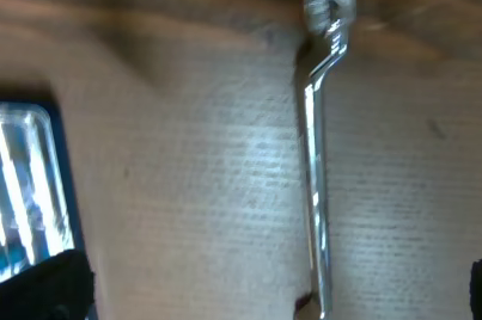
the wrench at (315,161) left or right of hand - right
